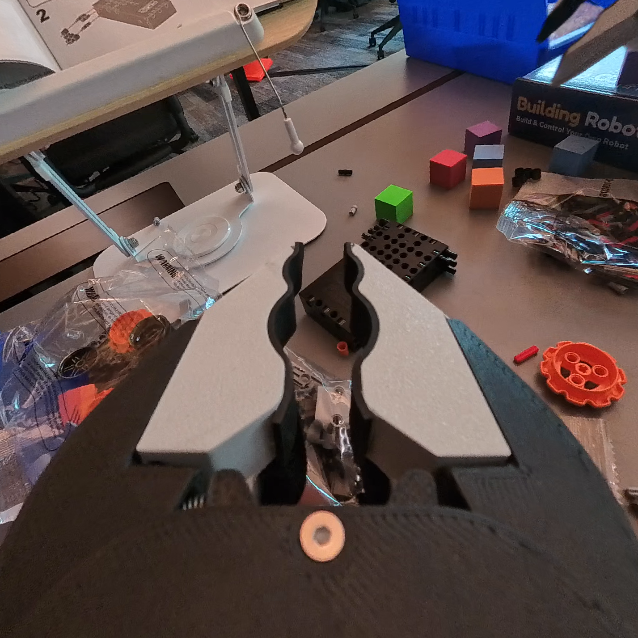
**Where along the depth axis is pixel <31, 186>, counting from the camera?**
around 1942 millimeters

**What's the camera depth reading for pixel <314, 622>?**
around 45 millimeters

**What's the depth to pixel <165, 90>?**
around 233 millimeters

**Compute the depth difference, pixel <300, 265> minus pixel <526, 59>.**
around -267 millimeters

